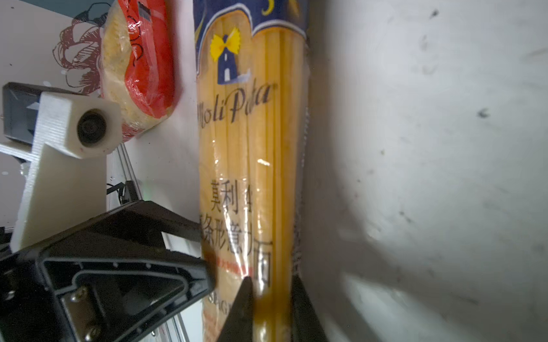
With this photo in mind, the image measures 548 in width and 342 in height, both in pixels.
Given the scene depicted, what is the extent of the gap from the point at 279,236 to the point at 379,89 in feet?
0.197

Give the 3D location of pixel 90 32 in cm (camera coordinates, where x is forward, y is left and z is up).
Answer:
(42.0, 36.4, 25.9)

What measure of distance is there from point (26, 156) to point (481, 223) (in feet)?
0.654

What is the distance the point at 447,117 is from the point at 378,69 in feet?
0.087

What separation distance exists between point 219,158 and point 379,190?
66mm

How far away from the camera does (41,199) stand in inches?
4.84

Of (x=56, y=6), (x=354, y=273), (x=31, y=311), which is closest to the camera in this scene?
(x=354, y=273)

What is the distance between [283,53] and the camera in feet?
0.246

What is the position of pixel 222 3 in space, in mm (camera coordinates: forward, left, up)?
(88, 21, 65)

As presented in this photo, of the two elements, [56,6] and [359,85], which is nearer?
[359,85]

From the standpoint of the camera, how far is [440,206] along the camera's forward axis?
0.067m

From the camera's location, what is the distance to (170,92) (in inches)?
8.73

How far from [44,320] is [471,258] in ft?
0.622

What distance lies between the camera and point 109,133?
140 millimetres

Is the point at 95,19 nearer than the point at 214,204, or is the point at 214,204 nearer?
the point at 214,204

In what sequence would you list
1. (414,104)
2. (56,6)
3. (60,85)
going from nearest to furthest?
(414,104) → (56,6) → (60,85)

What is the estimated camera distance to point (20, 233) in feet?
0.394

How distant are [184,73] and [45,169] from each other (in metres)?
0.132

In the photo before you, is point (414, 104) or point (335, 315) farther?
point (335, 315)

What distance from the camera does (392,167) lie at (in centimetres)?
7.5

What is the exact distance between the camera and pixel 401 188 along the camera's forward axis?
0.243ft

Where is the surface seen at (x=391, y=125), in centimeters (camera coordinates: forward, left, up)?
(7.4, -4.0, 1.5)

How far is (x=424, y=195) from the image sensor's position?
0.228ft
